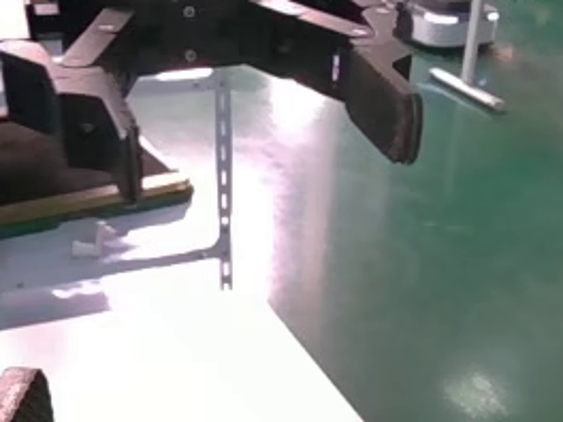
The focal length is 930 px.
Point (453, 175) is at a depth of 10.7 feet.
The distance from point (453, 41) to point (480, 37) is 0.7 feet.
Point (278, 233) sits 9.5 feet from the camera.
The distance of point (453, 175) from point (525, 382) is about 3.9 feet.
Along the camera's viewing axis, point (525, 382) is 7.2 feet out.
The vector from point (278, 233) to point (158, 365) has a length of 6.1 feet.
